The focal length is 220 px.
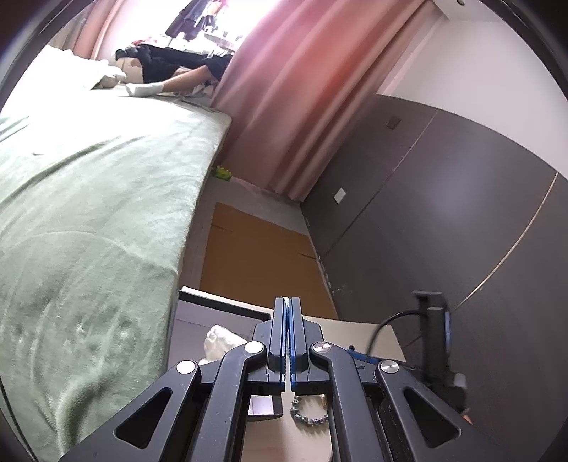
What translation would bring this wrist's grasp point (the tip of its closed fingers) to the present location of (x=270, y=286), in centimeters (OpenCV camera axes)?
(-6.9, 14.4, 85.5)

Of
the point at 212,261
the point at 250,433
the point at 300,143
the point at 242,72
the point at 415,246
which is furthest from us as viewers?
the point at 300,143

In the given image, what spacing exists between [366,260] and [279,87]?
1.182 m

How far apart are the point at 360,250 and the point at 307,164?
32.34 inches

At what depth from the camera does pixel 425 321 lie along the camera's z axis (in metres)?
0.158

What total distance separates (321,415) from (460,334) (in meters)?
0.608

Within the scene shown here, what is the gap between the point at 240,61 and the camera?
0.989 metres

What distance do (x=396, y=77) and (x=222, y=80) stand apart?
1287mm

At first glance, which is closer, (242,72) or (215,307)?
(215,307)

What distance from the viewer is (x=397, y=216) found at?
3.013 feet

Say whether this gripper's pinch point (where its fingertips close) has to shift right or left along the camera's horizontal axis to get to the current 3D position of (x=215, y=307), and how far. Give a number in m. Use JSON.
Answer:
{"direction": "left", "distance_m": 0.071}

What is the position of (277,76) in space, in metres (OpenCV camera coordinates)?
(-0.053, -1.104, 1.098)

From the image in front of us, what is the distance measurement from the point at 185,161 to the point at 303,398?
585mm

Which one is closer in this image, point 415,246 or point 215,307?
point 215,307

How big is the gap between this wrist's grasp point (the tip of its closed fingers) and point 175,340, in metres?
0.151

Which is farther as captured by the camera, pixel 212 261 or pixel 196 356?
pixel 212 261

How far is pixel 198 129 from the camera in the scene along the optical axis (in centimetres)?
76.0

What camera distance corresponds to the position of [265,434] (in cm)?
16.9

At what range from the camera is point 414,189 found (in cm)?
86.1

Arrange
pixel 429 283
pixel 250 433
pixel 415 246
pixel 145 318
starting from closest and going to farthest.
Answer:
pixel 250 433 < pixel 145 318 < pixel 429 283 < pixel 415 246

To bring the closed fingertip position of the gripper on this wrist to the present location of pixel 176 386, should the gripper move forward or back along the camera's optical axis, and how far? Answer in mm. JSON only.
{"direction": "back", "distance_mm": 76}

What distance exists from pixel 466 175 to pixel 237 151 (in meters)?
1.387

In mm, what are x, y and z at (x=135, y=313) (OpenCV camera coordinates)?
(-168, 74, 193)

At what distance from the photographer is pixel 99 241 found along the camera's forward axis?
21.8 centimetres

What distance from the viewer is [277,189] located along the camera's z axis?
1.638m

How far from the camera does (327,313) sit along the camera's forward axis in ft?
3.415

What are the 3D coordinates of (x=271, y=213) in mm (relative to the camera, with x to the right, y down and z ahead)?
(-100, -231, 1488)
